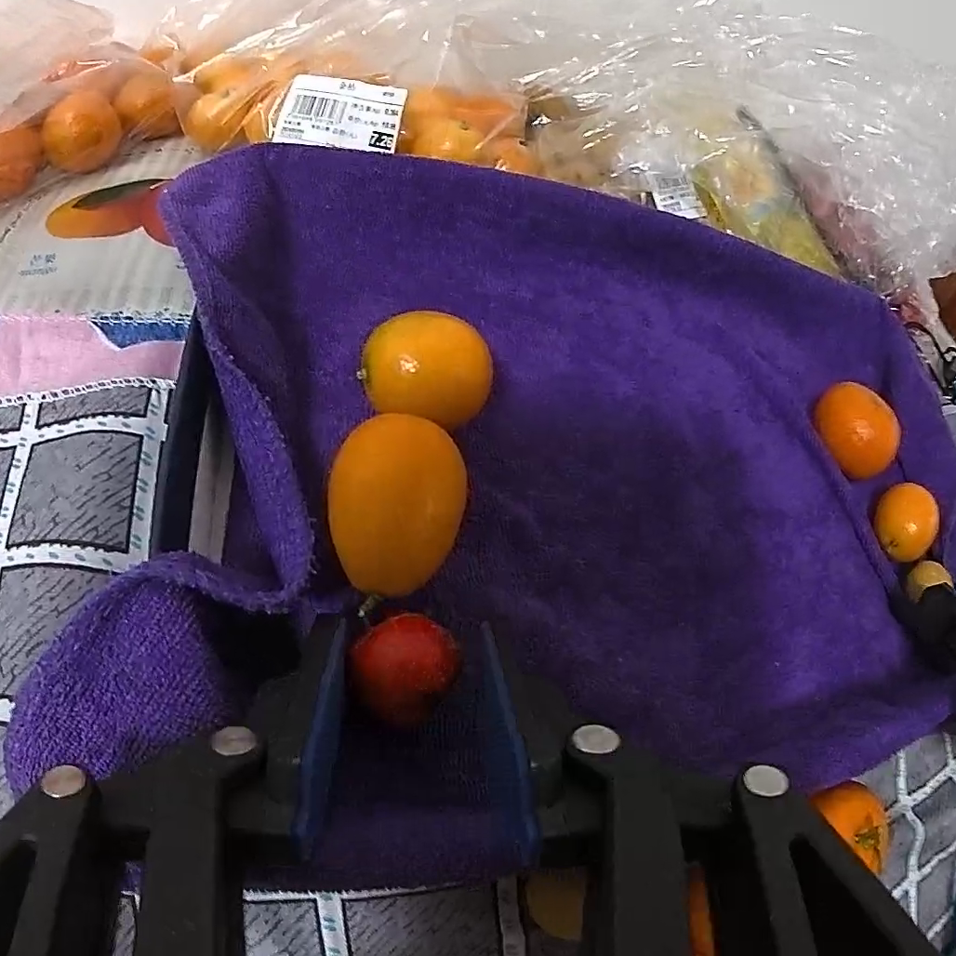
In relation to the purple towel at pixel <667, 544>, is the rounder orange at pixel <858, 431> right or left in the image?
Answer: right
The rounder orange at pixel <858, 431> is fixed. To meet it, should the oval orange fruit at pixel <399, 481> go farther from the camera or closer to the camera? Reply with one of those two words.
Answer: farther
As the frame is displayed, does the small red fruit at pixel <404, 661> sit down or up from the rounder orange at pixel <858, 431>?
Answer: down
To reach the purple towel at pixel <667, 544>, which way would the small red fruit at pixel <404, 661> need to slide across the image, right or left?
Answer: right
